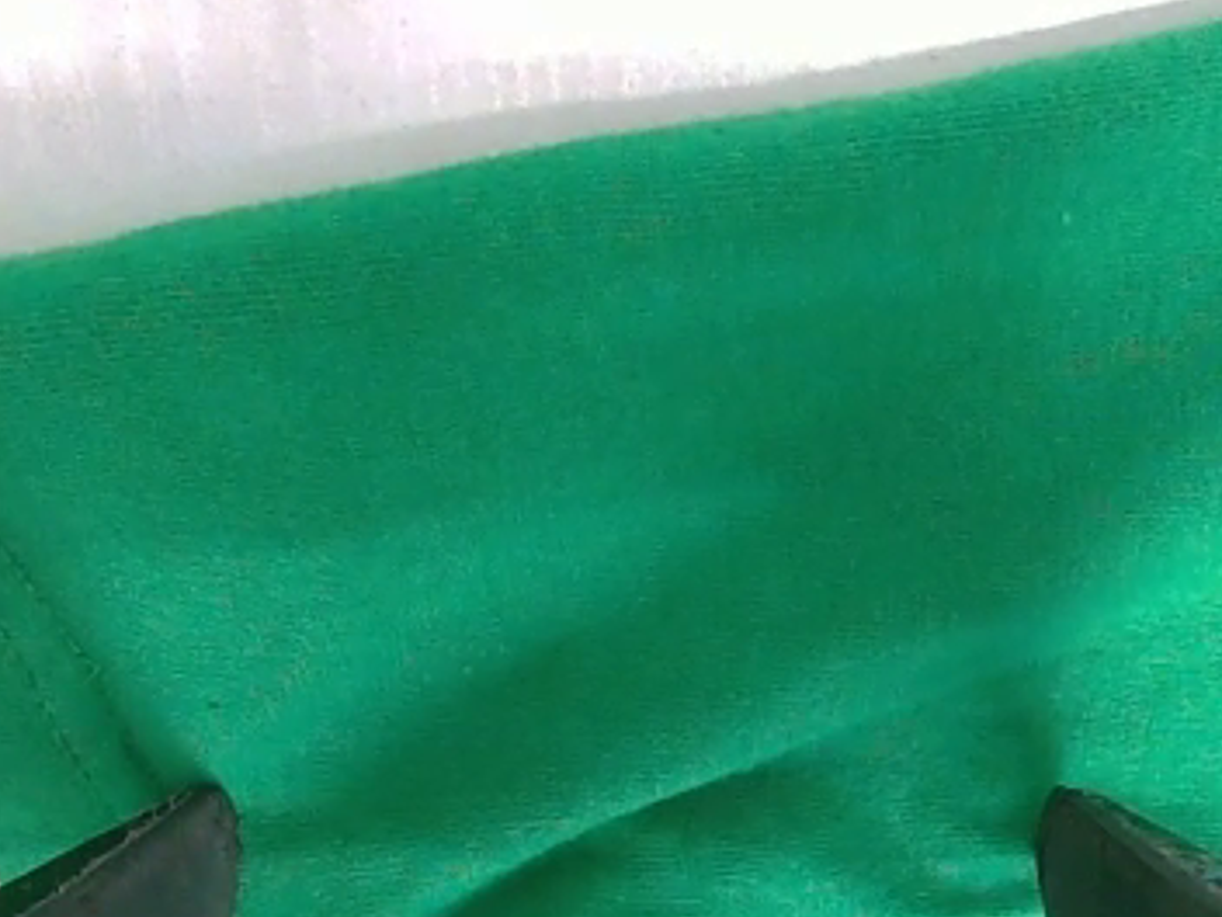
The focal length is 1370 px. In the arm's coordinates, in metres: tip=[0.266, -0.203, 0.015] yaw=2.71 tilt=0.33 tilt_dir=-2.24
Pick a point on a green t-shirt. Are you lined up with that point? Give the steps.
Green t-shirt: at (633, 547)
Spot straight below the gripper: (612, 816)
Error right in the image ≈ 0.002 m
Error up in the image ≈ 0.034 m
Image right, in the arm's axes = (cos(yaw), sin(yaw)) = (cos(2.71), sin(2.71)) = (-0.908, 0.418)
Image up, in the arm's axes = (-sin(yaw), cos(yaw)) = (-0.418, -0.908)
Move = error right × image right + error up × image up = 0.002 × (-0.908, 0.418) + 0.034 × (-0.418, -0.908) = (-0.016, -0.030) m
Goal = tip + move = (0.266, -0.203) + (-0.016, -0.030) = (0.250, -0.233) m
Length of the move = √((-0.016)² + (-0.030)²) = 0.034 m
Lined up (within 0.02 m)? 0.034 ≥ 0.02, so no
